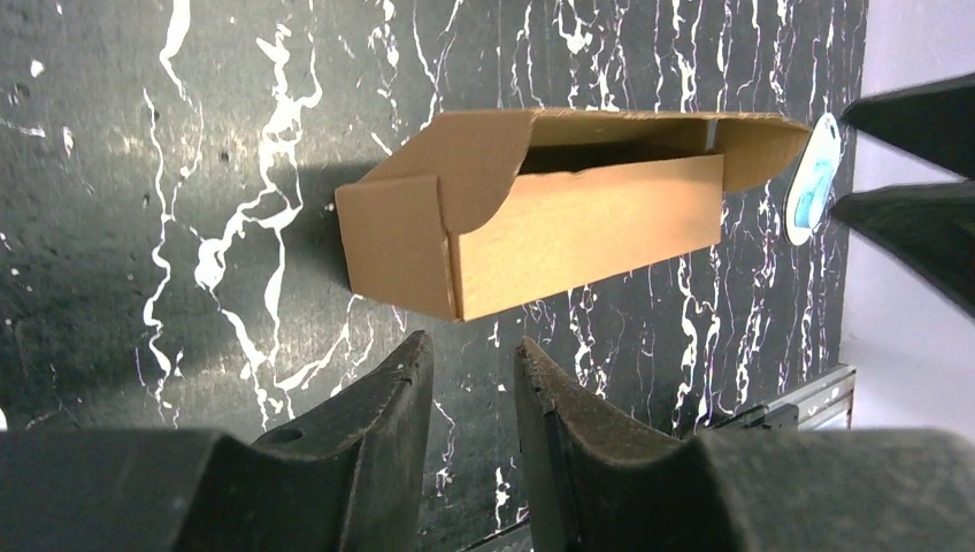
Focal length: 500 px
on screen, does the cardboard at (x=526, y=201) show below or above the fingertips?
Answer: above
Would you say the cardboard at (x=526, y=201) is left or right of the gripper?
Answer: right
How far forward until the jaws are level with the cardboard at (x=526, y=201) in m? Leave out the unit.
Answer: 0.057
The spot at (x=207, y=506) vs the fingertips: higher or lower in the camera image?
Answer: lower
